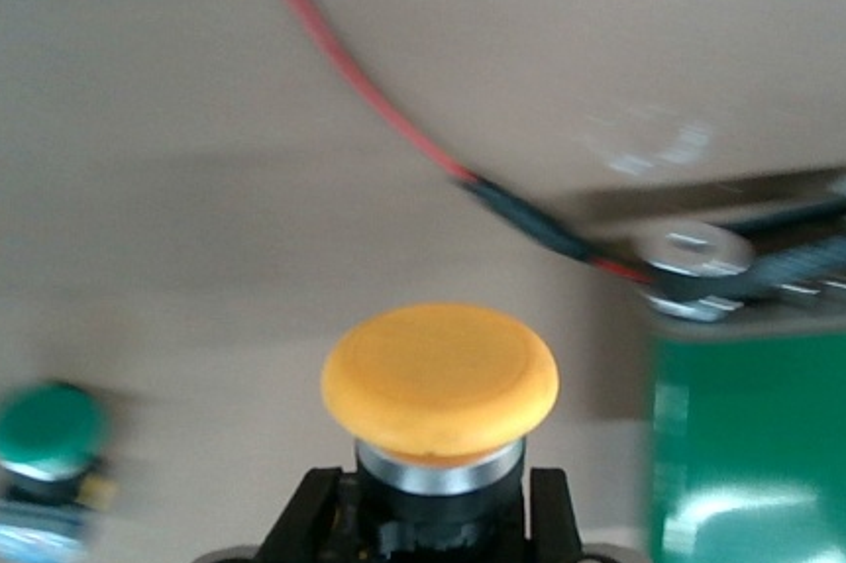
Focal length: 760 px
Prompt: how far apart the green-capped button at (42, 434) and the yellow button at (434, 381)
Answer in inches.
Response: That's roughly 9.4 inches.

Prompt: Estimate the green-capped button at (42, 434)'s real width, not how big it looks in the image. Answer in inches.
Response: Around 1.6 inches across.

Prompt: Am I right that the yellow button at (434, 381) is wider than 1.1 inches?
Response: yes

